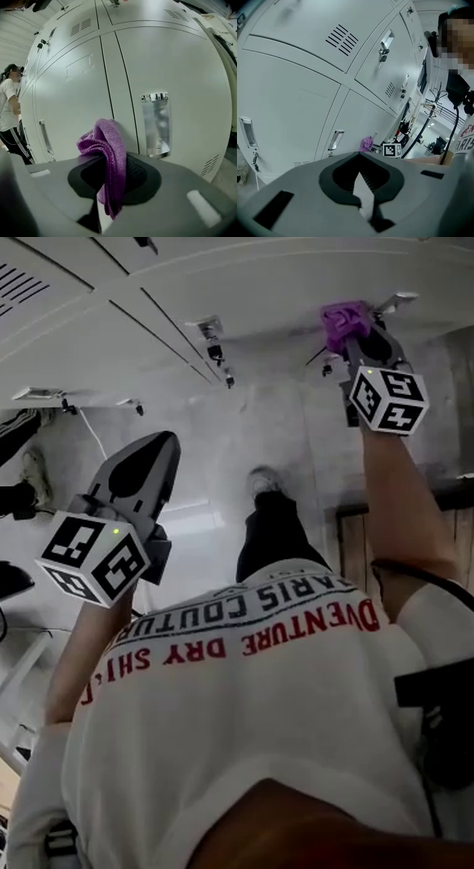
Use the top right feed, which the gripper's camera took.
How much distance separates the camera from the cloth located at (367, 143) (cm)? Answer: 37.7 cm.
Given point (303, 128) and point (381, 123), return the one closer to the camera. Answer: Point (303, 128).
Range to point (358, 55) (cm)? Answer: 15.6 cm.
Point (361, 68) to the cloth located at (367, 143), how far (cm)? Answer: 35.4 cm.
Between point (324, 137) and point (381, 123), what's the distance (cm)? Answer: 35.0 cm.
